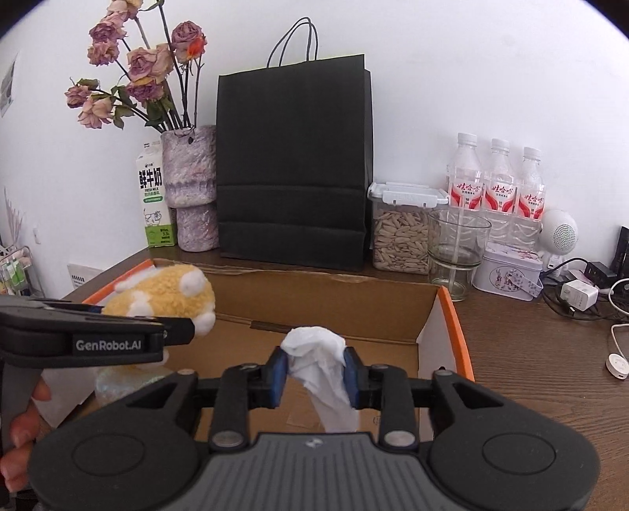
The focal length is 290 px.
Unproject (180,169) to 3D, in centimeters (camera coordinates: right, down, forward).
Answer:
(-24.2, -20.4, 45.6)

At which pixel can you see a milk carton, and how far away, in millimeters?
(153,200), 538 millimeters

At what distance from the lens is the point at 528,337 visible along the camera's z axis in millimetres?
285

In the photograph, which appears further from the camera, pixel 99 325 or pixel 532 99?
pixel 532 99

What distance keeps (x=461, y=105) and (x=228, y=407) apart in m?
0.538

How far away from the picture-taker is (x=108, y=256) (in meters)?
0.817

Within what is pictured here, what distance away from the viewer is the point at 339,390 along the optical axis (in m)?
0.124

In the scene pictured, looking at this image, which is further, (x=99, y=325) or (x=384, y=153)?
(x=384, y=153)

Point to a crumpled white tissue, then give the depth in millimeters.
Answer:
(319,354), 124 millimeters

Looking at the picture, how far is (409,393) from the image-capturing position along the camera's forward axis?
7.6 centimetres

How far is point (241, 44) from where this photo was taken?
0.430m

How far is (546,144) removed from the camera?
35.8 centimetres

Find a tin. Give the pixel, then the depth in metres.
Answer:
(507, 275), 0.362 metres

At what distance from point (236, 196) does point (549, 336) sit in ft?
1.681

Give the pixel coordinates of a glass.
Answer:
[456, 247]

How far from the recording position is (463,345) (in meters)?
0.174

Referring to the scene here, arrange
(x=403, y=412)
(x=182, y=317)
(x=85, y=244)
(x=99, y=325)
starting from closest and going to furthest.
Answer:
1. (x=403, y=412)
2. (x=99, y=325)
3. (x=182, y=317)
4. (x=85, y=244)

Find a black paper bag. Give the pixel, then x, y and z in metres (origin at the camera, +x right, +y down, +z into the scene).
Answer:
(295, 165), at (-0.030, -0.178, 0.414)

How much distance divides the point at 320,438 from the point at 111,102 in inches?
24.28

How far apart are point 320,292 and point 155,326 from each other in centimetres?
17.9

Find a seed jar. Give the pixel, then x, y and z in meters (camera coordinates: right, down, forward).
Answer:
[401,232], at (0.126, -0.076, 0.413)

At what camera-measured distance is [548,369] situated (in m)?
0.232

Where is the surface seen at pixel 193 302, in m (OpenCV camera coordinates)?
(-0.084, 0.013, 0.188)
